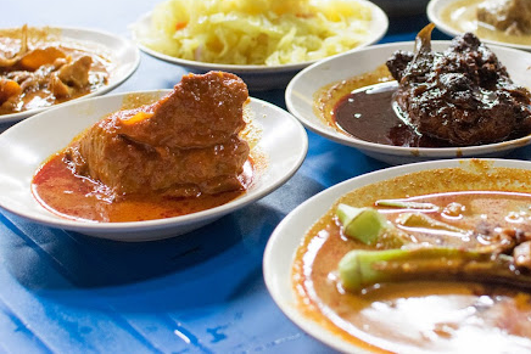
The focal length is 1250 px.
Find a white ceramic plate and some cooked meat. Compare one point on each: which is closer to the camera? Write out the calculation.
White ceramic plate: at (516, 62), depth ≈ 70.9 cm
Cooked meat: at (171, 142), depth ≈ 58.0 cm
Compare the depths: 58.0 < 70.9
Closer to the camera: cooked meat
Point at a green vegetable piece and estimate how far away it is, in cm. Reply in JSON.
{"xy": [469, 270], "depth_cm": 50.6}
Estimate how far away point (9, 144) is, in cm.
60.7
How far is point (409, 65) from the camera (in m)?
0.665
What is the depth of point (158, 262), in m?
0.561
